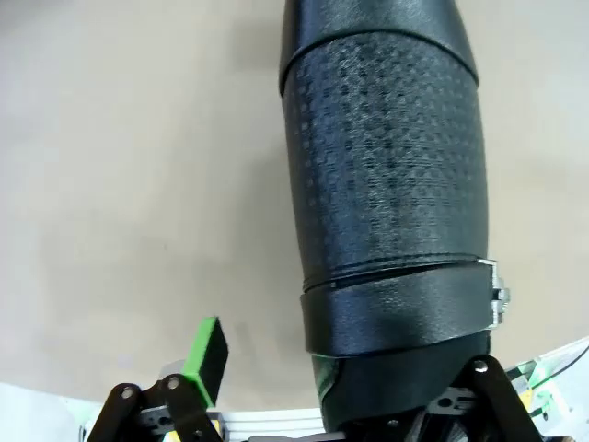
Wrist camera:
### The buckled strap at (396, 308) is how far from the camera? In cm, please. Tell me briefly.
Somewhere near 9.2 cm.

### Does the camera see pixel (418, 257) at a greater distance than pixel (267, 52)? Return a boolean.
False

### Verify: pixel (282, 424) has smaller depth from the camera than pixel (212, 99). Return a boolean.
False

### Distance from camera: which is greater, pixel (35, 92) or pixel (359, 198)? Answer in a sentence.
That's pixel (35, 92).

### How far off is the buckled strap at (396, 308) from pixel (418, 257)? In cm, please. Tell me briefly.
roughly 1.6 cm

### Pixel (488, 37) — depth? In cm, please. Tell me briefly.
Roughly 12.9 cm from the viewpoint.

